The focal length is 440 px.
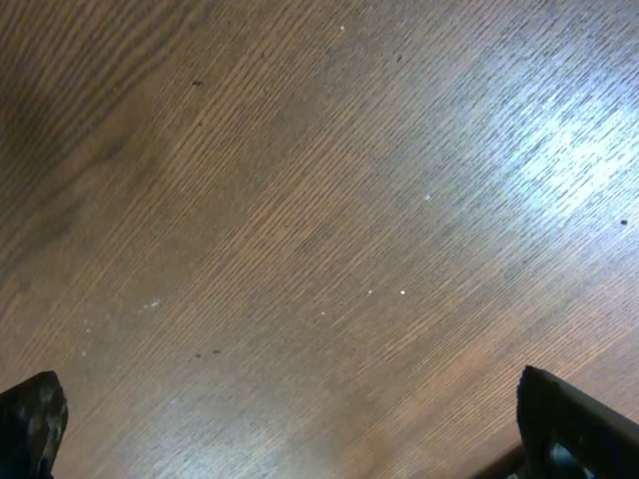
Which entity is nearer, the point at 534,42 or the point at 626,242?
the point at 534,42

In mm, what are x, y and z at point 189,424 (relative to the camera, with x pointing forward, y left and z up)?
(268, 82, -117)

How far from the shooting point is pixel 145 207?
207 millimetres

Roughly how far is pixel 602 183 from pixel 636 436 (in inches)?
7.60

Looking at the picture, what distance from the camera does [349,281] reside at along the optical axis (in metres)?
0.238

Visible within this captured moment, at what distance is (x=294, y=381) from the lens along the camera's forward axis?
26.2 cm

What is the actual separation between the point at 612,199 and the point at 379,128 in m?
0.128

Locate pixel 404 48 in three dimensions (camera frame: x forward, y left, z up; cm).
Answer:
(19.3, -3.7, 8.3)

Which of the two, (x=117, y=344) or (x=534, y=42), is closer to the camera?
(x=534, y=42)

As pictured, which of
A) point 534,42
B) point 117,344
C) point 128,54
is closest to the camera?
point 128,54

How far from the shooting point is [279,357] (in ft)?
0.832

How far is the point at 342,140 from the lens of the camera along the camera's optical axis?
20.6cm

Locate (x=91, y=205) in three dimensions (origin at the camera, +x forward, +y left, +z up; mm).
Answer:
(203, 112, 17)

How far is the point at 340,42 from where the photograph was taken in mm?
188

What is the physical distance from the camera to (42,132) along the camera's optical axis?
18.7 centimetres

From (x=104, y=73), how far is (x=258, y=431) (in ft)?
0.738

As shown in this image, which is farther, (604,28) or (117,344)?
(117,344)

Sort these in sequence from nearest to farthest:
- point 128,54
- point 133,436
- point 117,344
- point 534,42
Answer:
1. point 128,54
2. point 534,42
3. point 117,344
4. point 133,436

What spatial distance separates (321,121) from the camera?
0.201 metres

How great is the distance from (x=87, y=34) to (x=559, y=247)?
0.826ft

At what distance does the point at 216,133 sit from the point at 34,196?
0.313ft

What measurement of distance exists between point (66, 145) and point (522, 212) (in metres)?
0.226

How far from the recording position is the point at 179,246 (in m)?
0.218
